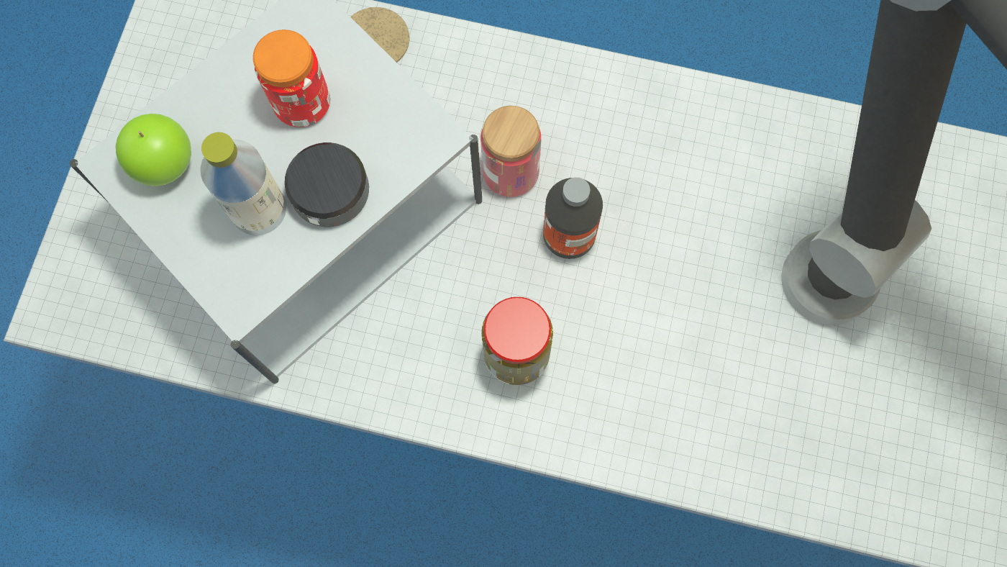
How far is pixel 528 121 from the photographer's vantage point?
1222mm

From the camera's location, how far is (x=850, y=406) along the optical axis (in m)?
1.253

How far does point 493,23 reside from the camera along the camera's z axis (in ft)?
7.546

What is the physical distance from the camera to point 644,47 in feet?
7.483

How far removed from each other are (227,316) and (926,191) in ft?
2.837

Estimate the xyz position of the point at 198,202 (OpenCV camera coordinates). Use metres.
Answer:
(-0.326, -0.086, 1.128)

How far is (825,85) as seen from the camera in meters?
2.253

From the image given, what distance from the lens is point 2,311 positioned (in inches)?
83.70

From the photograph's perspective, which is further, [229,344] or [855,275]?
[229,344]

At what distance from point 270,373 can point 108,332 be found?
8.83 inches

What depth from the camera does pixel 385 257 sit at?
129.8 centimetres

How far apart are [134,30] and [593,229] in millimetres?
676

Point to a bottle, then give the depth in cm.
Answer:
(242, 184), 100.2 cm

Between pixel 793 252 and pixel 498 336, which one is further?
pixel 793 252

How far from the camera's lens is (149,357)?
4.187 ft

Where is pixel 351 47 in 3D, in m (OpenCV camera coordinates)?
(-0.170, -0.263, 1.179)

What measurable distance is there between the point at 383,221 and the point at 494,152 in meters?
0.185

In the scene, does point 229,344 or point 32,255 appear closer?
point 229,344
